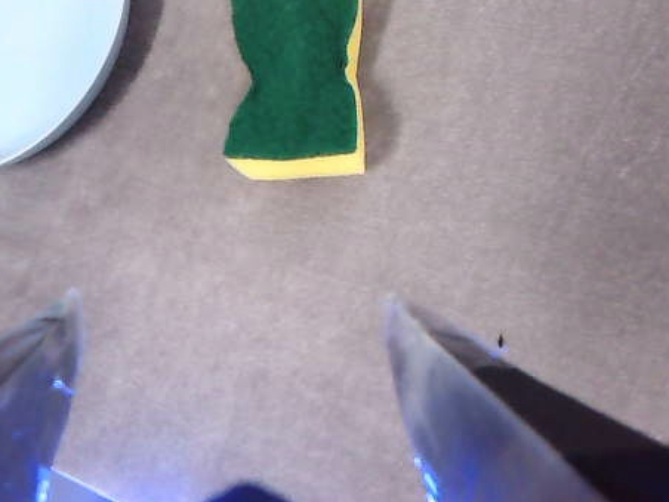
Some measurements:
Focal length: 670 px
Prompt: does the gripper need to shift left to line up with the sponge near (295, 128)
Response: No

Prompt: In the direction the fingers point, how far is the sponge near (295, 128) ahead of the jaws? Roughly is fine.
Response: 19 cm

